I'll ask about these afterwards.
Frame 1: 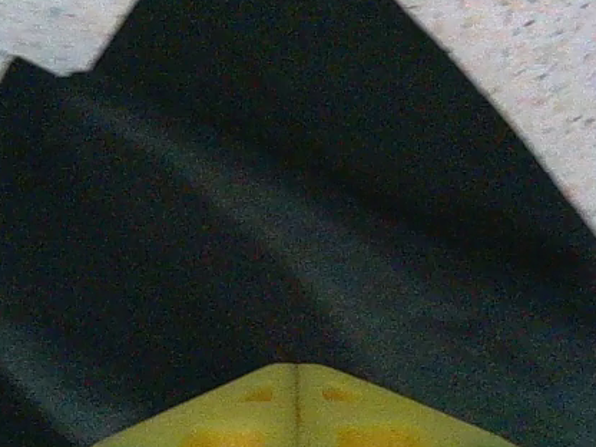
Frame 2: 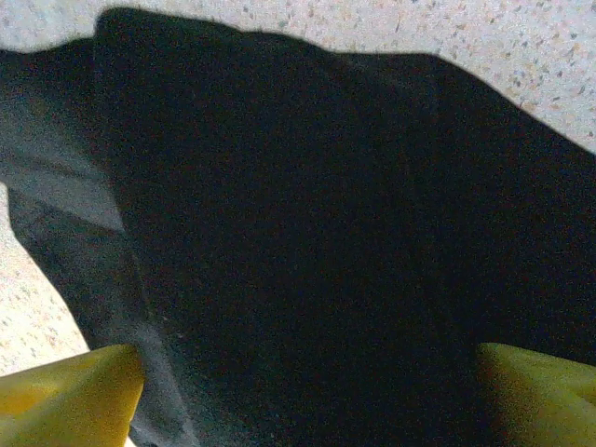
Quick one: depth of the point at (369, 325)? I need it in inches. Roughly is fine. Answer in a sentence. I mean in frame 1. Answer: I'd say 6 inches.
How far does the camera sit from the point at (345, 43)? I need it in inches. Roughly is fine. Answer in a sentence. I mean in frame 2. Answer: That's 7 inches.
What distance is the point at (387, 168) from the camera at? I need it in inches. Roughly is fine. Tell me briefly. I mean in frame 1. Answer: 7 inches or so.
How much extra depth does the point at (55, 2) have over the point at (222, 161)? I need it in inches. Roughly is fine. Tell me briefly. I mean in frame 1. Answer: 2 inches.
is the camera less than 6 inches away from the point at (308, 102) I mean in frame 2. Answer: Yes.
